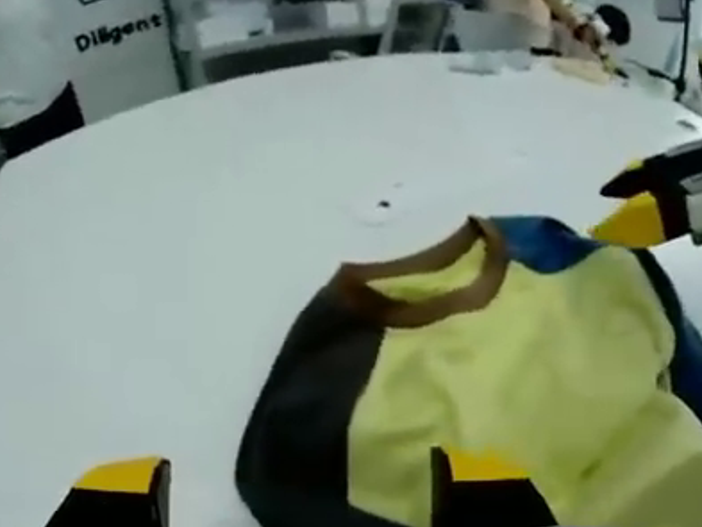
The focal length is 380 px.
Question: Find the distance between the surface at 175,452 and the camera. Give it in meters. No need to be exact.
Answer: 0.16

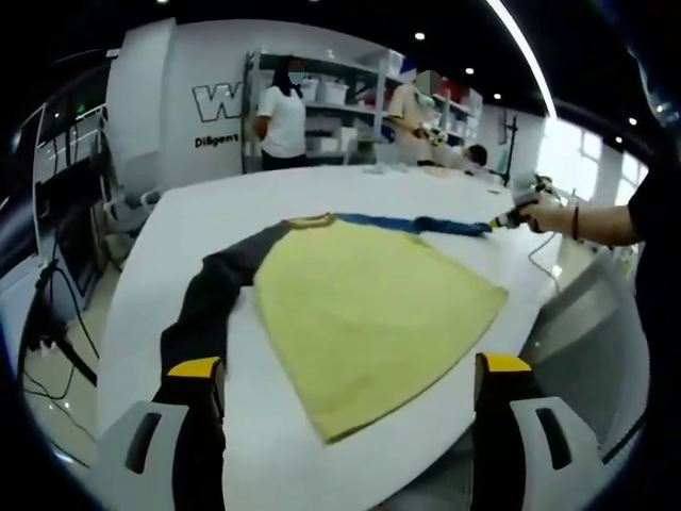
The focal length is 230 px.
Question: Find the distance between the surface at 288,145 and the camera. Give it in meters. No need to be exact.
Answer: 1.48

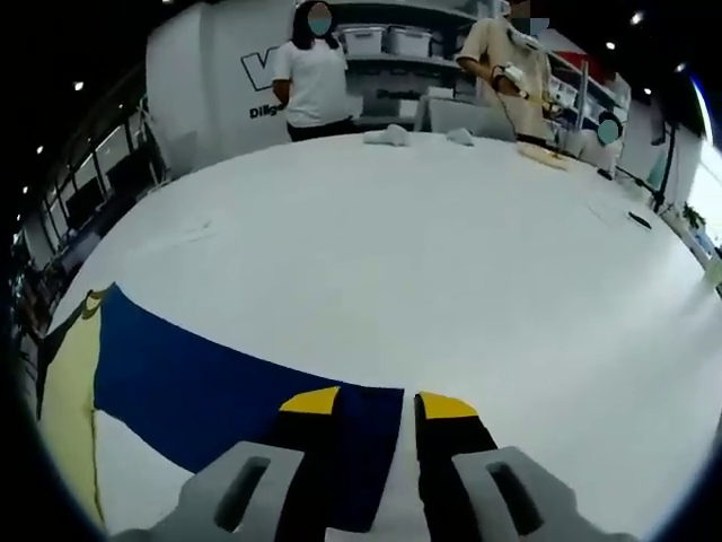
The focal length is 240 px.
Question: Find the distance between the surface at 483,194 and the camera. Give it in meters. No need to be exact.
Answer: 0.33

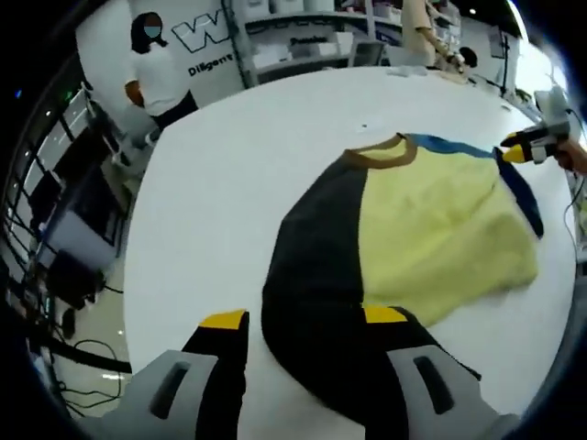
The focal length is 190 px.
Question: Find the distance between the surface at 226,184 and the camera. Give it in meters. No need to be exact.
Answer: 0.28

